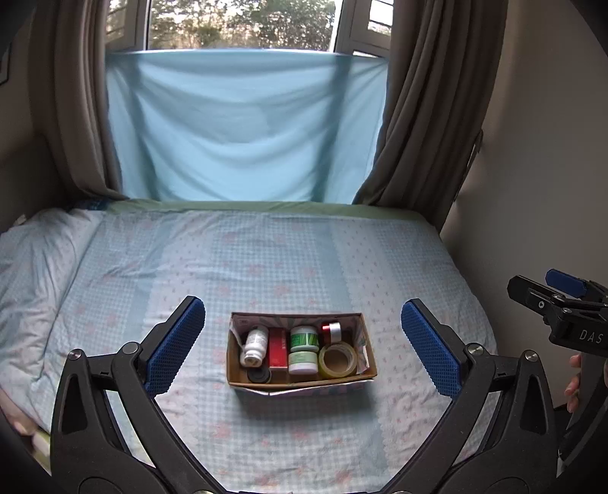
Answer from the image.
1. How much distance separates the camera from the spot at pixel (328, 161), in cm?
109.4 centimeters
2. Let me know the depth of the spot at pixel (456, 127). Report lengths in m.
0.803 meters
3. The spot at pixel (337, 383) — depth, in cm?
40.8 centimeters
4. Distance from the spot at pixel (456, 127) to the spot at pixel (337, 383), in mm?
1061 millimeters
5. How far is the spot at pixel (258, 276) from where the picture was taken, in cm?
69.1 centimeters
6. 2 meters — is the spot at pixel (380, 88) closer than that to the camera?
yes
